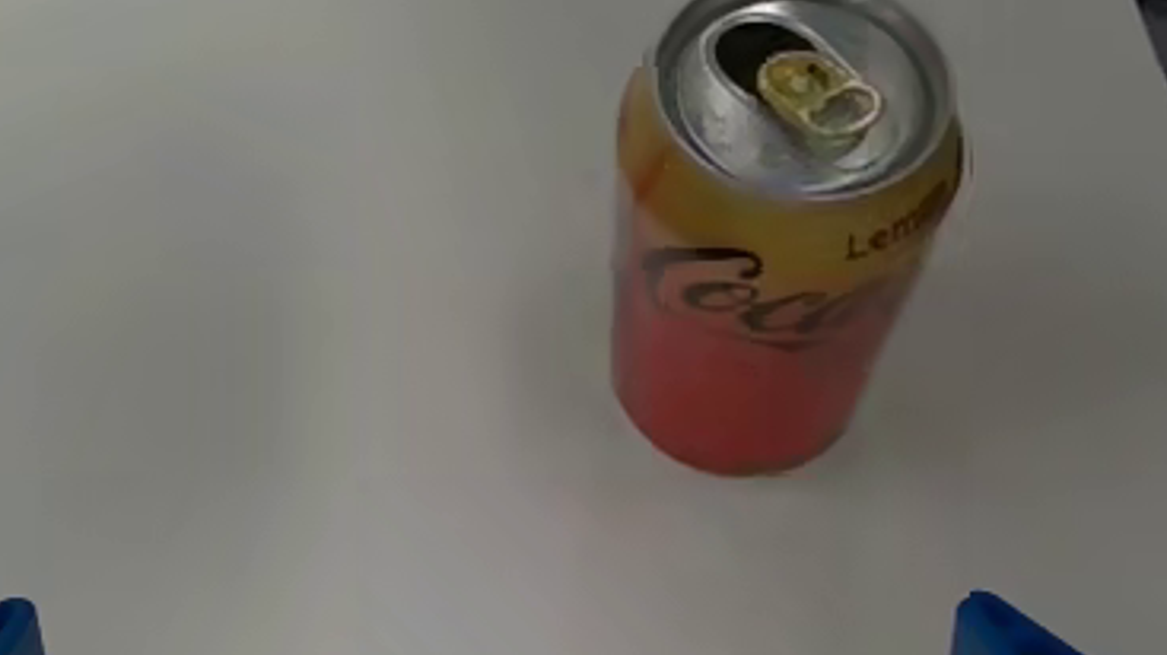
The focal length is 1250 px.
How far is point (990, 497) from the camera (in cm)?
30.9
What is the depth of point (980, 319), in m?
0.334
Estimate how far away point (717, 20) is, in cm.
24.2
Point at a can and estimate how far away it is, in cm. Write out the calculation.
Position in the image: (783, 227)
Opposite edges: (618, 218), (939, 227)
Apparent size = √((939 − 618)² + (227 − 218)²) = 321 px
Real size ≈ 6.1 cm
Depth = focal length × real size / apparent size = 1250 × 6.1 / 321 = 23.8 cm
